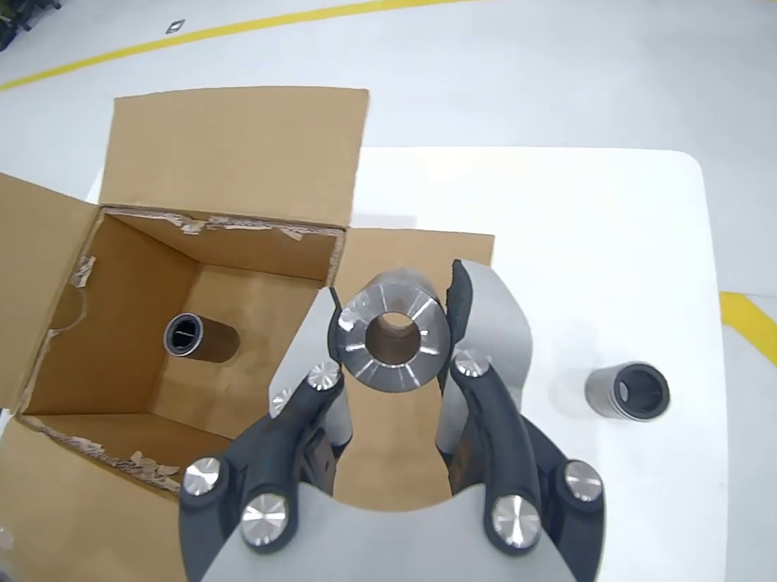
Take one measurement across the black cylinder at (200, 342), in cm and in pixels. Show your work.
True size ≈ 4.9 cm
Edge pixels: (198, 360), (204, 317)
Apparent size = √((204 - 198)² + (360 - 317)²) = 43 px
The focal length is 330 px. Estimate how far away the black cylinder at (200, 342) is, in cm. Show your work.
Distance from the camera = focal length × true size / apparent size = 330 × 4.9 / 43 = 37.6 cm
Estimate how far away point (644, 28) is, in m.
1.251
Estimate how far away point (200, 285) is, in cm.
47.4
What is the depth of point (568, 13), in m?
1.354
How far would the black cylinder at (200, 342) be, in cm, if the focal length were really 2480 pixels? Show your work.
Distance from the camera = focal length × true size / apparent size = 2480 × 4.9 / 43 = 282.6 cm
